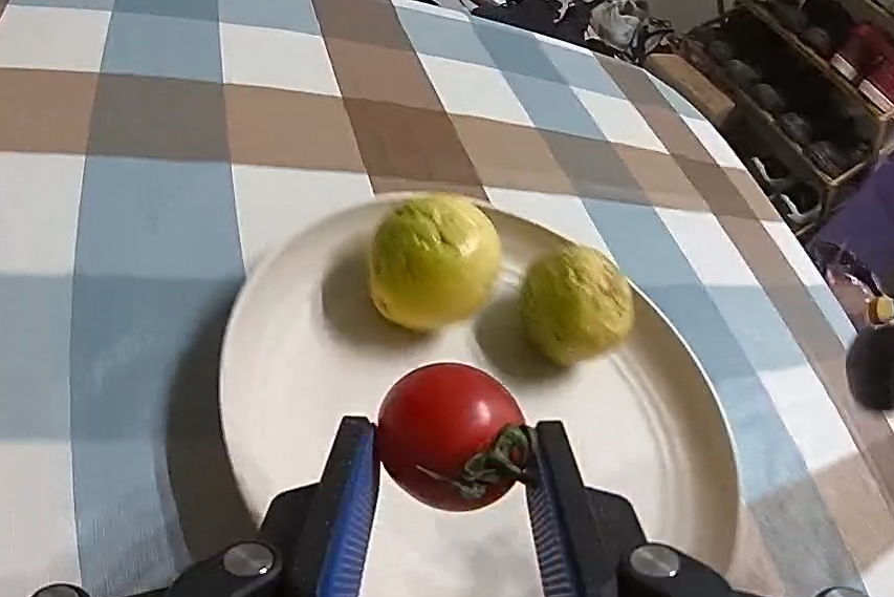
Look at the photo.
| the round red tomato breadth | 0.03 metres |
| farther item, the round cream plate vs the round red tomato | The round cream plate |
